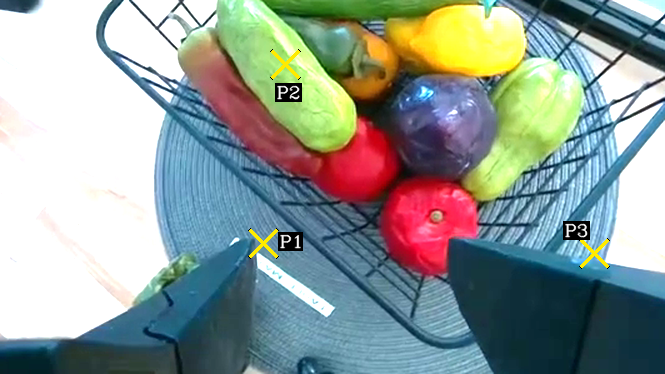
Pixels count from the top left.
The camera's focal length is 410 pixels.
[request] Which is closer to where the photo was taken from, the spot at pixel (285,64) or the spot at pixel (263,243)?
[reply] the spot at pixel (285,64)
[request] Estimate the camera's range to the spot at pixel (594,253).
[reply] approx. 30.4 cm
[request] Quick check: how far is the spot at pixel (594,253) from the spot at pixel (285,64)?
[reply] approx. 26.0 cm
